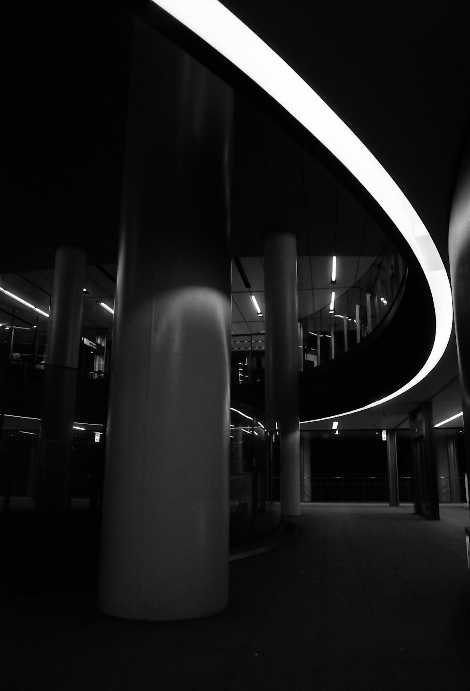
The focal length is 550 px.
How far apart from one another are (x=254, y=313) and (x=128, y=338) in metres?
20.5

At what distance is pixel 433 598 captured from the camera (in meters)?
5.33

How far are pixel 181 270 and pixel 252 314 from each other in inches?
806

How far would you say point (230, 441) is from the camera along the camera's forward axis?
8039mm

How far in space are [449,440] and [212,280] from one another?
95.7 ft

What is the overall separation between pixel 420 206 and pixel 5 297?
20.9 m

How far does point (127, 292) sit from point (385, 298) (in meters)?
8.31

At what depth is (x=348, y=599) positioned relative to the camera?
5262 mm

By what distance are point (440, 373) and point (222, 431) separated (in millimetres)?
9039

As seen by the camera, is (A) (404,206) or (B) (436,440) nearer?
(A) (404,206)

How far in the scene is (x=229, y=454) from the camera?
17.0 feet

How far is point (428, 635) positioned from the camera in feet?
13.3

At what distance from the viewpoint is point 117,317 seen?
5.06 meters

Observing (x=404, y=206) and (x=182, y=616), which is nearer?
(x=182, y=616)

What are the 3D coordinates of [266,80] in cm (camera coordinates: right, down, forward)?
(21, -182, 377)

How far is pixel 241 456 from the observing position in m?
9.03

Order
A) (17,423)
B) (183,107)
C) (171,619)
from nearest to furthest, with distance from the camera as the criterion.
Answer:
(171,619) < (183,107) < (17,423)

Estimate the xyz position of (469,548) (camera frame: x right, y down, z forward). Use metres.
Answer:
(2.69, 2.33, 6.30)

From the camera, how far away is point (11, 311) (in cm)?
2317

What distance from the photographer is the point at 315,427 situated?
25562 millimetres

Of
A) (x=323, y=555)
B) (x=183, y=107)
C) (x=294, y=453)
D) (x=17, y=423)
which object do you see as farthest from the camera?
(x=294, y=453)

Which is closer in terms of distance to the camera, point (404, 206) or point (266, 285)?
point (404, 206)

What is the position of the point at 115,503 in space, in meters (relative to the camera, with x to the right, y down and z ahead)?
(-1.00, 1.32, 4.61)
